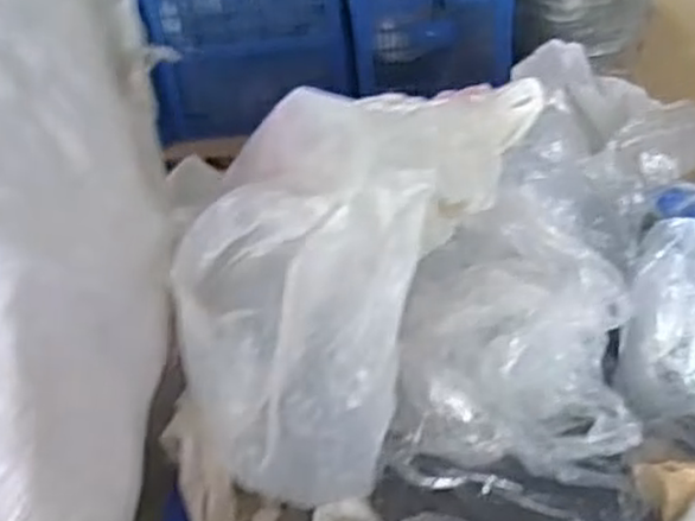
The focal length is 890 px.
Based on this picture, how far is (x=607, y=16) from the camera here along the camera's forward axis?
2.574 metres

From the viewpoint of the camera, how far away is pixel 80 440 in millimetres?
547

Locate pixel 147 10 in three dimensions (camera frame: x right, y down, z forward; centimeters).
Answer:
(-54.1, -67.8, 240.7)

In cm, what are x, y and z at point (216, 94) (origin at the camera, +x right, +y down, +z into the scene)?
(-38.3, -48.6, 260.1)

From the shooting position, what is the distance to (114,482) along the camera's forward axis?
59.3 centimetres

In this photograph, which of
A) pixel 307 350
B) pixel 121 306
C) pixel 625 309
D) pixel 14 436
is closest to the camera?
pixel 14 436

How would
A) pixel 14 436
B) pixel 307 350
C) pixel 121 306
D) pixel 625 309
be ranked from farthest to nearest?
pixel 625 309 → pixel 307 350 → pixel 121 306 → pixel 14 436

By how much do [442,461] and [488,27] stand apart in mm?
1924

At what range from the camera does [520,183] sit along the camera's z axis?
31.43 inches

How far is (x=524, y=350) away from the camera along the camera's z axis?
0.707 meters

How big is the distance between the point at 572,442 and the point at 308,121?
332mm

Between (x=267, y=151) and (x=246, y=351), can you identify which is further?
(x=267, y=151)

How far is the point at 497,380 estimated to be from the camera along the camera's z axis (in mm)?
729

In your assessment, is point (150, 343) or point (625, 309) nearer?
point (150, 343)

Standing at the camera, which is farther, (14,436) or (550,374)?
(550,374)

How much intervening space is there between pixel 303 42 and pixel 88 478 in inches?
81.91

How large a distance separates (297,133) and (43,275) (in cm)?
24.7

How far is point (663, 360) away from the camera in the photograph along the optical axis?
2.613ft

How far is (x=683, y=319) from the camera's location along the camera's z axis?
802mm

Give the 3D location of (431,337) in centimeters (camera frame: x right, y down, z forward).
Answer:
(7.0, 6.4, 74.2)

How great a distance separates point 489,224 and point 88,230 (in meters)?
0.405

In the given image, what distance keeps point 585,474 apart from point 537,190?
251mm

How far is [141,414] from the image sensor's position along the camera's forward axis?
655 millimetres
